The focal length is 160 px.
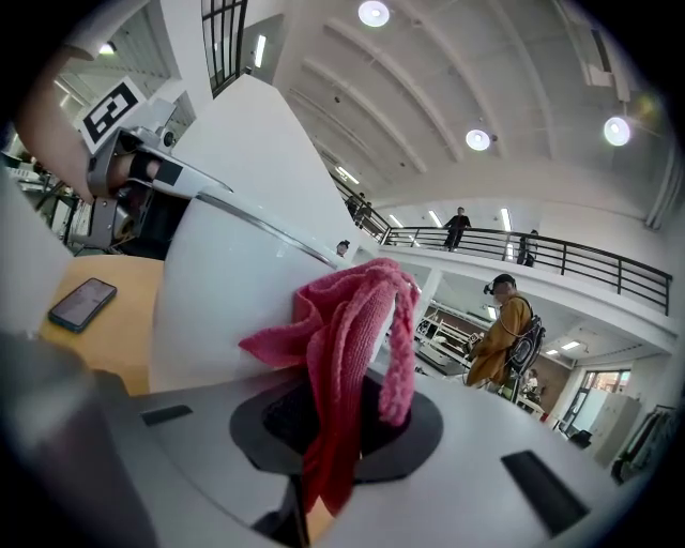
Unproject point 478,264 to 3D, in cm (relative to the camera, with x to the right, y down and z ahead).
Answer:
(265.2, -24.9, 257.5)

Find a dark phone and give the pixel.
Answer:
[80, 303]

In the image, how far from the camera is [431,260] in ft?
11.378

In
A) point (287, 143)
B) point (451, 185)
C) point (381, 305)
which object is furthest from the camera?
point (451, 185)

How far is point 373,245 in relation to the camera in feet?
15.965

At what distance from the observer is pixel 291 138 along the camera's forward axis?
1.983 metres

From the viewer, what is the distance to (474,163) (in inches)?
119.43

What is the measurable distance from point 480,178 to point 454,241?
187.7 centimetres

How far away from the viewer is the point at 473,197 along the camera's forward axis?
3092 millimetres

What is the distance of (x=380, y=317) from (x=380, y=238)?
210.42 inches

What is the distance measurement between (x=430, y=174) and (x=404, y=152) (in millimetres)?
1068

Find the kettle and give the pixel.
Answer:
(236, 234)

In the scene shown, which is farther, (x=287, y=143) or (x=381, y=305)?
(x=287, y=143)

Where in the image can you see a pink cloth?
[349, 353]

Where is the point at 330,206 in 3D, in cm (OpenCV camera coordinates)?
(-18.6, -118.4, 253.7)

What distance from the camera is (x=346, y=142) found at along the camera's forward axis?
4327 mm

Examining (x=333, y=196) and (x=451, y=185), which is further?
(x=451, y=185)

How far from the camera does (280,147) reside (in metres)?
1.933

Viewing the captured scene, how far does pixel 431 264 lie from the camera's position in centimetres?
345.3
